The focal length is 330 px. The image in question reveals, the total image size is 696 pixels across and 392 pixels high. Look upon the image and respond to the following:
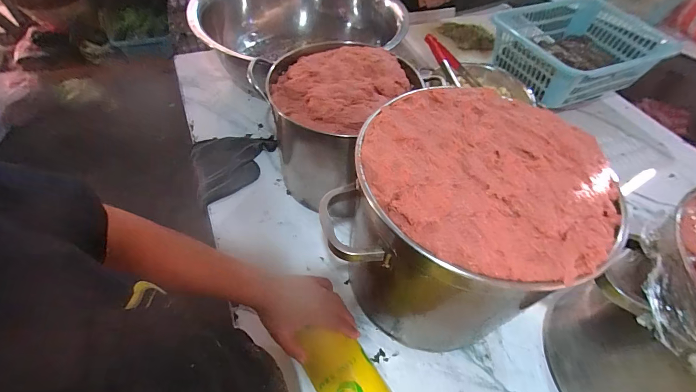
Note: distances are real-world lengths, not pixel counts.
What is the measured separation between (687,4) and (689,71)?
34.1cm

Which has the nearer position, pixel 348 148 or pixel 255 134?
pixel 348 148

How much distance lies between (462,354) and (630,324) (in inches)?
9.44

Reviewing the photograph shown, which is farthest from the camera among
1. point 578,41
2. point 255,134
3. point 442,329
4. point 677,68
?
point 677,68

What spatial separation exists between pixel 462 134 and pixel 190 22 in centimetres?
77.2

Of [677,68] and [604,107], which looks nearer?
[604,107]

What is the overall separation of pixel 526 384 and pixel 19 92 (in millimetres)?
2382

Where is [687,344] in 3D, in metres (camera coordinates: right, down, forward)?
(0.329, 0.144, 0.322)

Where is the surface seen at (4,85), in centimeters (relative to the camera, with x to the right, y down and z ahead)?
(-170.9, -55.0, 165.6)

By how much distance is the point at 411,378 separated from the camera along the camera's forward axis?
20.56 inches

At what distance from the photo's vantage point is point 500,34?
0.973 metres

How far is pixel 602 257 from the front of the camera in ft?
1.032

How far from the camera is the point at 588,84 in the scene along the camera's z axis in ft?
2.717

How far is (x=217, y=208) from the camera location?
0.693 meters

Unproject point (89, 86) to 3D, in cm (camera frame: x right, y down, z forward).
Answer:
(-148.7, -63.0, 191.4)

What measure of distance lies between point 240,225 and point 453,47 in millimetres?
941

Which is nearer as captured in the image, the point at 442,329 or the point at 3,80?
the point at 442,329

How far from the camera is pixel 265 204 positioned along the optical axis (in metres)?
0.700

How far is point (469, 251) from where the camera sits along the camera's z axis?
0.974 ft

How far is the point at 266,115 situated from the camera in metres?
0.850

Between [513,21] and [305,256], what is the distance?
3.109 ft

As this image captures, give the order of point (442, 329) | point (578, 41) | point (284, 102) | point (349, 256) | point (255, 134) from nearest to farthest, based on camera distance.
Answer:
point (349, 256) < point (442, 329) < point (284, 102) < point (255, 134) < point (578, 41)

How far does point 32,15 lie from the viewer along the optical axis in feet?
6.000
